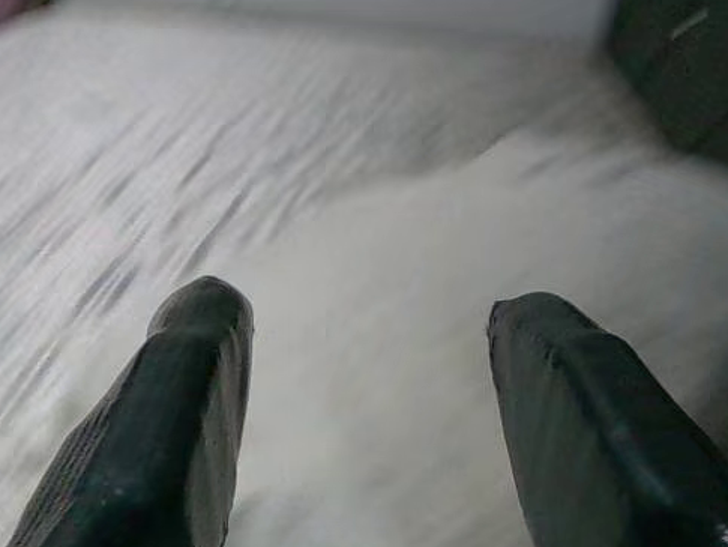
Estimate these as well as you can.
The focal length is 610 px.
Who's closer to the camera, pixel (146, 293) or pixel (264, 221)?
pixel (146, 293)

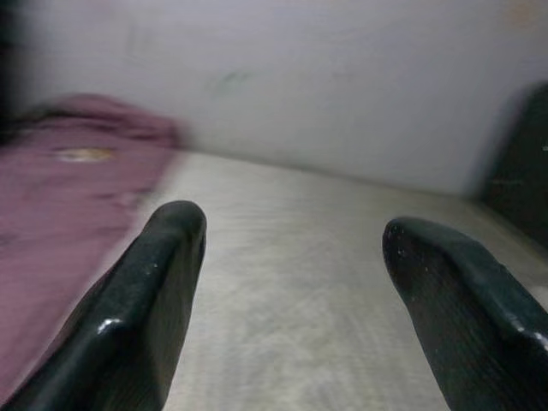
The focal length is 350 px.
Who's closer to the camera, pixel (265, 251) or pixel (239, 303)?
pixel (239, 303)

